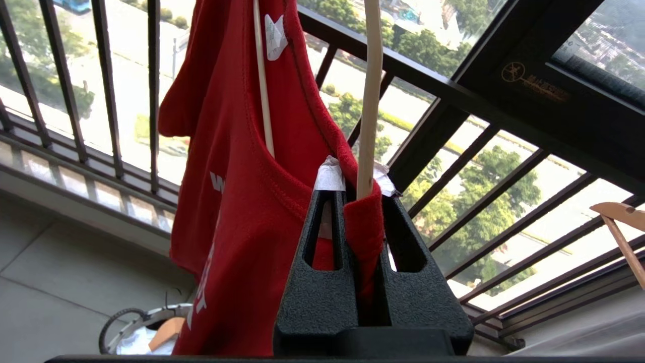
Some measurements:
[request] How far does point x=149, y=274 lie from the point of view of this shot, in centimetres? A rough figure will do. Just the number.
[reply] 103
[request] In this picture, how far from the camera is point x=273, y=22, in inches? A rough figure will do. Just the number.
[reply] 6
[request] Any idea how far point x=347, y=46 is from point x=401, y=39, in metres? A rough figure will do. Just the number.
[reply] 0.09
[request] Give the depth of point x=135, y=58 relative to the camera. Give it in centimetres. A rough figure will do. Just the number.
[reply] 68
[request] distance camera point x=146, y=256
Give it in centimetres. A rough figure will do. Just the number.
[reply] 105
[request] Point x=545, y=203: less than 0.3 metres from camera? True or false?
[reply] false
